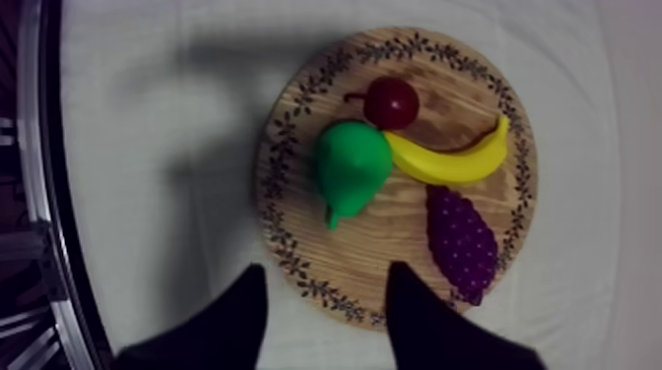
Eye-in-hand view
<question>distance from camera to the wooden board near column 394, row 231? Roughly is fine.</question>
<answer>0.37 m</answer>
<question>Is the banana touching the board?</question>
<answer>Yes, the banana is lying on the board.</answer>
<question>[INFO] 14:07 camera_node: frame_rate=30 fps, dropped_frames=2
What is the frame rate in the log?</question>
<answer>The frame rate is 30 fps.</answer>
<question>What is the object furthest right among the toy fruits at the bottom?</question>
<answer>It is a purple toy bunch of grapes.</answer>
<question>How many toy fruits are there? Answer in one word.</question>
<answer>Four</answer>
